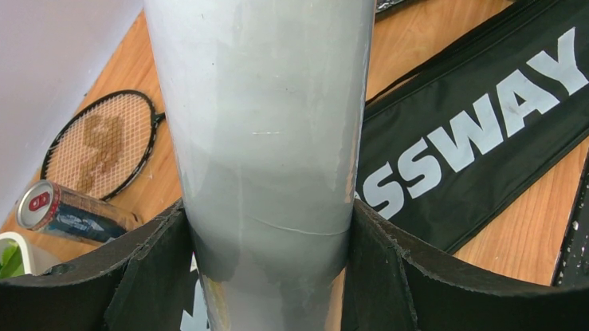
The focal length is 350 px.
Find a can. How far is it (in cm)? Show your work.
Position in the image: (58, 212)
Opposite edges: (70, 238), (86, 196)
Size in pixels = √((86 − 70)² + (238 − 196)²) = 45 px
True size ≈ 4.8 cm
Depth = focal length × true size ÷ size in pixels = 350 × 4.8 ÷ 45 = 37.3 cm
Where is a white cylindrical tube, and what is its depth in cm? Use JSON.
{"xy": [260, 33], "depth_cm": 7.4}
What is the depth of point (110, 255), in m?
0.084
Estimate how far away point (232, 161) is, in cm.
9.1
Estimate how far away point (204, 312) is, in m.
0.364
